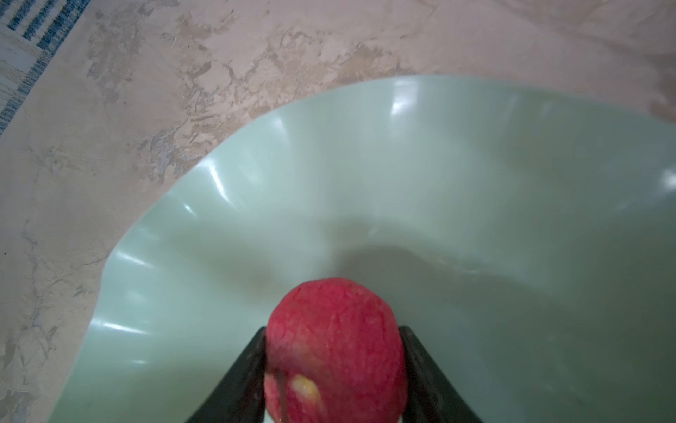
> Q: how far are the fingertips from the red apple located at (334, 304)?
It's 2.3 centimeters.
